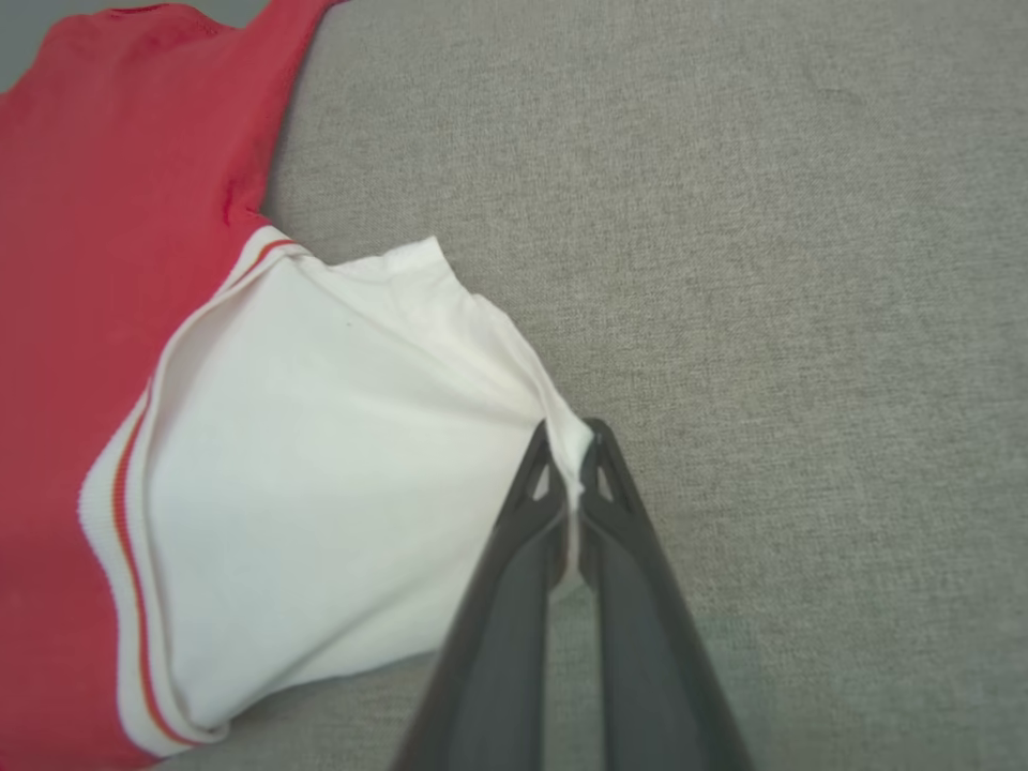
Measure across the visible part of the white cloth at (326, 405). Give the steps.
True size ~ 12.5 cm
Edge pixels: (275, 263), (415, 652)
Size in the image = sqrt((415 - 275)**2 + (652 - 263)**2) = 413 px
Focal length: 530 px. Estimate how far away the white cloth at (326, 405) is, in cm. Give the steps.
Depth = focal length * true size / size in the image = 530 * 12.5 / 413 = 16.0 cm
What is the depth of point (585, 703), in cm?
12.9
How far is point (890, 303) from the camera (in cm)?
15.1
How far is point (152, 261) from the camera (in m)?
0.198
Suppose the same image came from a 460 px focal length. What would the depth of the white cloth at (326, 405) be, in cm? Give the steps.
Depth = focal length * true size / size in the image = 460 * 12.5 / 413 = 13.9 cm
